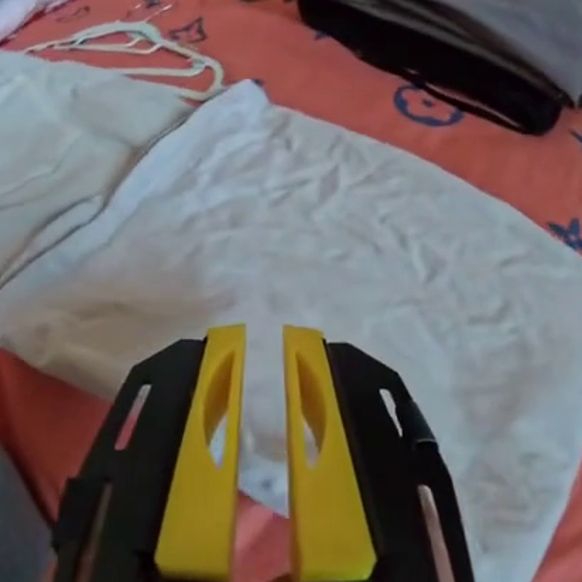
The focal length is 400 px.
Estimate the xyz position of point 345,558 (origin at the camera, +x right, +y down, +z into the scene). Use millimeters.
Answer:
(10, 44, 56)

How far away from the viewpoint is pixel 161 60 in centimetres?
41.5

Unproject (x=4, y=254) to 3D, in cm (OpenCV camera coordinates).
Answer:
(-21.8, -3.3, 25.6)

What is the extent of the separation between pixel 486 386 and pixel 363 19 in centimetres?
39.8

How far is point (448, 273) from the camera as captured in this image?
0.793 feet

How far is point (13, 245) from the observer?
258 mm

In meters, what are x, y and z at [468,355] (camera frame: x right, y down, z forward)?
(0.103, 0.035, 0.216)

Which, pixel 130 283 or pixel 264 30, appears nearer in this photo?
pixel 130 283

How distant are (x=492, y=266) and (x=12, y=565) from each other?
12.56 inches

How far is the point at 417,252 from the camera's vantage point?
24.8 cm

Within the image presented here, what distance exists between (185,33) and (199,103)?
0.588 ft

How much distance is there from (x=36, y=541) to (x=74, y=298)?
0.498 ft

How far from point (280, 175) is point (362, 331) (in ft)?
0.424

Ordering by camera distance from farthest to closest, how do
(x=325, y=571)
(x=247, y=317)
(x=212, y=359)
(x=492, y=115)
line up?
1. (x=492, y=115)
2. (x=247, y=317)
3. (x=212, y=359)
4. (x=325, y=571)

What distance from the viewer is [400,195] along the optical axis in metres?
0.269

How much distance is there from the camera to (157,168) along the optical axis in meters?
0.288

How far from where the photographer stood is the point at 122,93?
0.335 m

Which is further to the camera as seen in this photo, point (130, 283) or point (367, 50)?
point (367, 50)

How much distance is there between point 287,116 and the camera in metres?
0.317

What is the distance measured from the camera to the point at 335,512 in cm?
6.4

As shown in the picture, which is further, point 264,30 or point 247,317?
point 264,30

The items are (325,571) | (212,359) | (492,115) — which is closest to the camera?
(325,571)

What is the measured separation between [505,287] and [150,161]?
0.267 m
